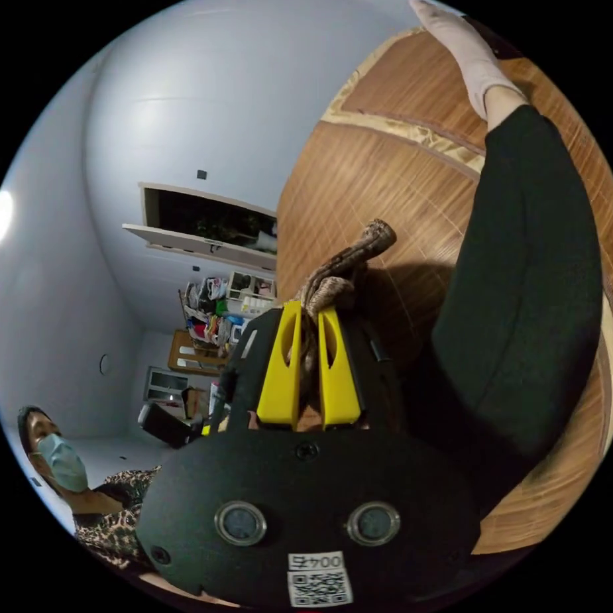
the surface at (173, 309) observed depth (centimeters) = 375
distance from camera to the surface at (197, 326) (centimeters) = 325
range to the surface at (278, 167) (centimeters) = 166
